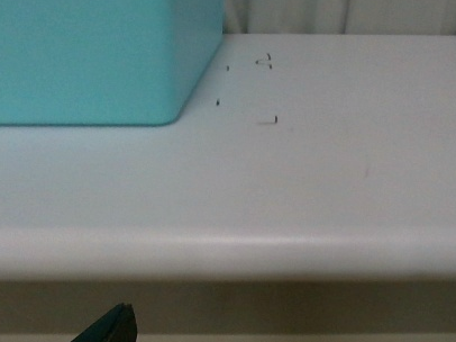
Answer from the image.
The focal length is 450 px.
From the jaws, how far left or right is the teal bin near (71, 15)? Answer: About 0.132 metres to the left.
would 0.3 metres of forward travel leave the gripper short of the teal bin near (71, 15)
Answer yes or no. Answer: no
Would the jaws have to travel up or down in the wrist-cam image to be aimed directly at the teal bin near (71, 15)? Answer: Up, in the camera frame.
